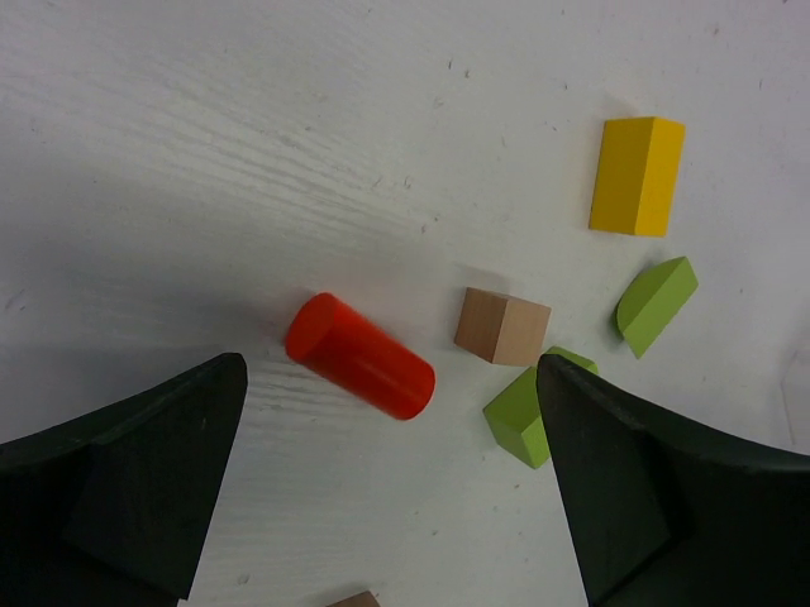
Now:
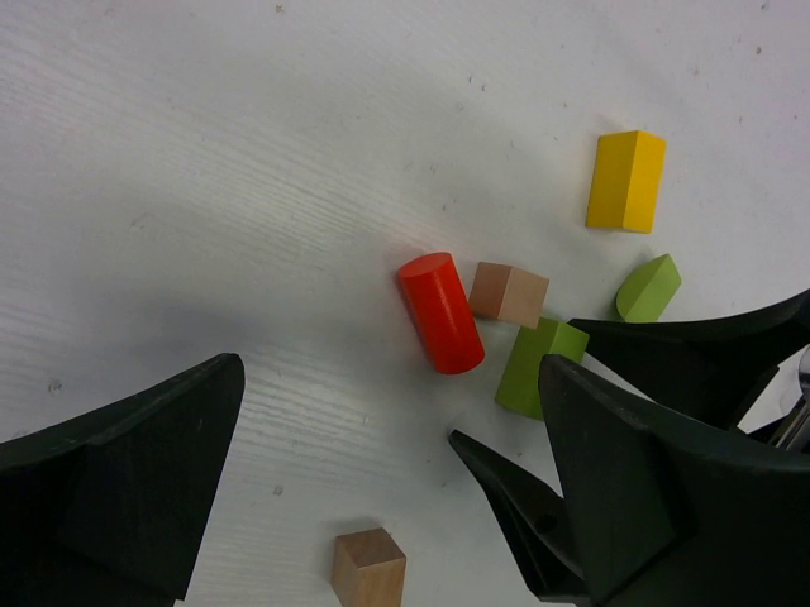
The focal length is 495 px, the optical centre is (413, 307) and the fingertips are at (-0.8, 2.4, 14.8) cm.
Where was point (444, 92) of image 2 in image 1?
[418, 85]
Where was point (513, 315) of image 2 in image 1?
[510, 357]
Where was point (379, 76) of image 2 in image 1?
[331, 70]
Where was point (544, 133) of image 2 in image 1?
[542, 123]
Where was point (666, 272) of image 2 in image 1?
[680, 277]
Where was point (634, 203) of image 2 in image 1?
[648, 204]
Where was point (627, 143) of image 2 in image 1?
[640, 132]
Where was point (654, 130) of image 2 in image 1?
[671, 111]
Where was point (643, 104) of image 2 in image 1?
[656, 76]
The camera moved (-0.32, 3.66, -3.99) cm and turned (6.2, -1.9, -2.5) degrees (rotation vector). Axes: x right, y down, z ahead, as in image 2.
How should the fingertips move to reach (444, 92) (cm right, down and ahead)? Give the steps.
Match in image 1: (418, 85)
Lens distortion: small
Without the rotation = (418, 85) rotated by (-6.2, 1.9, 2.5) degrees = (442, 147)
Disparity in y = 147 - 92 = 55 px
Pixels from centre = 147 - 307 = -160 px
Depth = (focal length × move down - pixels from centre × move ahead) / disparity = (495 × 3.66 - (-160) × (-3.99)) / 55 = (1811.7 - 638.4) / 55 = 1173.3 / 55 = 21.3 cm
Right of the camera = (x - centre x) × depth / focal length = (444 - 413) × 21.3 / 495 = 1.3 cm
Down from the camera = (y - centre y) × depth / focal length = (92 - 307) × 21.3 / 495 = -9.3 cm
Offset = (right, down, depth) - fingertips = (1.3, -9.3, 21.3) - (-0.8, 2.4, 14.8) = (2.1, -11.7, 6.5) cm
Would closing now pinch that exact spot? no
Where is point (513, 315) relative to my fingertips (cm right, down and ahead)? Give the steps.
Match in image 1: (510, 357)
Lens distortion: small
Without the rotation = (510, 357) rotated by (-6.2, 1.9, 2.5) degrees = (526, 417)
Disparity in y = 417 - 315 = 102 px
Pixels from centre = 417 - 307 = 110 px
Depth = (focal length × move down - pixels from centre × move ahead) / disparity = (495 × 3.66 - 110 × (-3.99)) / 102 = (1811.7 - (-438.9)) / 102 = 2250.6 / 102 = 22.1 cm
Right of the camera = (x - centre x) × depth / focal length = (513 - 413) × 22.1 / 495 = 4.5 cm
Down from the camera = (y - centre y) × depth / focal length = (315 - 307) × 22.1 / 495 = 0.4 cm
Offset = (right, down, depth) - fingertips = (4.5, 0.4, 22.1) - (-0.8, 2.4, 14.8) = (5.3, -2.0, 7.3) cm
Would closing now pinch that exact spot? no
